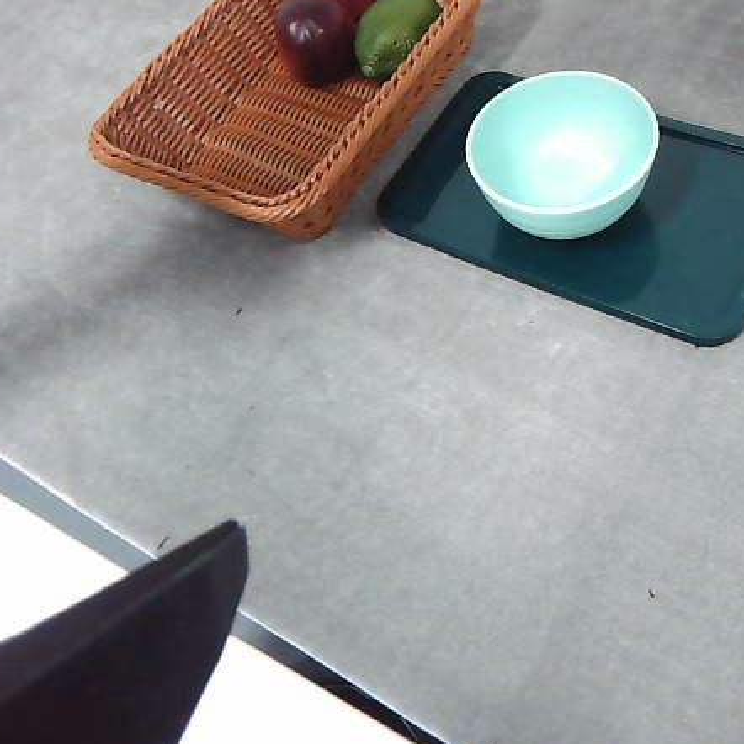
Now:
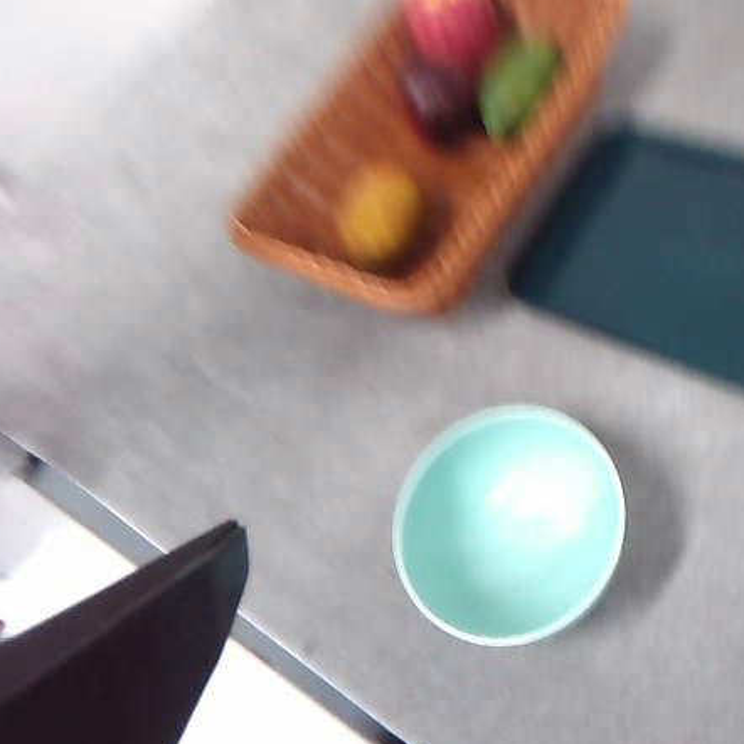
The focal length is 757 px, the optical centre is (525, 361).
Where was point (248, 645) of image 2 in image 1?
[98, 548]
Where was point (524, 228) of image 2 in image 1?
[394, 160]
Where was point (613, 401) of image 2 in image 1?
[474, 315]
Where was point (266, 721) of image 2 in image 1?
hidden
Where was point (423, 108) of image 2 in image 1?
[296, 38]
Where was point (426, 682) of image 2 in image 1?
[284, 570]
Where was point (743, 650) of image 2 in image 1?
[583, 523]
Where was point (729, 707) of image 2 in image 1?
[569, 571]
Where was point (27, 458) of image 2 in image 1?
out of view
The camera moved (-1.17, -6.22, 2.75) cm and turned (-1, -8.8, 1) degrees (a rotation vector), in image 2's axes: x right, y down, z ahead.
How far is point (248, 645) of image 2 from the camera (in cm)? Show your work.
Same point in image 1: (98, 548)
Lens distortion: small
Corrected for the turn = (98, 548) rotated by (1, 8.8, -1) degrees = (244, 528)
Disparity in y = 528 - 645 = -117 px
Pixels from centre = 528 - 361 = 167 px
Depth = (focal length · move down - pixels from centre · move ahead) / disparity = (757 · (-6.22) - 167 · 2.75) / (-117) = (-4708.54 - 459.25) / (-117) = -5167.79 / (-117) = 44.2 cm
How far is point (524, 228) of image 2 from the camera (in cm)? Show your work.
Same point in image 1: (394, 160)
Lens distortion: small
Corrected for the turn = (394, 160) rotated by (1, 8.8, -1) degrees = (508, 150)
Disparity in y = 150 - 228 = -78 px
Pixels from centre = 150 - 361 = -211 px
Depth = (focal length · move down - pixels from centre · move ahead) / disparity = (757 · (-6.22) - (-211) · 2.75) / (-78) = (-4708.54 - (-580.25)) / (-78) = -4128.29 / (-78) = 52.9 cm
